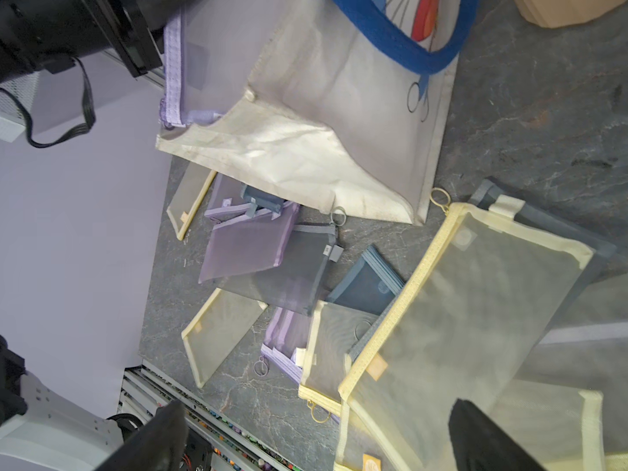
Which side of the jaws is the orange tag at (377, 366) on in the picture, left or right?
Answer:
Right.
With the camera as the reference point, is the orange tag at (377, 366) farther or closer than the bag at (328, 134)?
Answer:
Farther.
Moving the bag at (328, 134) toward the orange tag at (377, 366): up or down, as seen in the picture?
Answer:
Down.
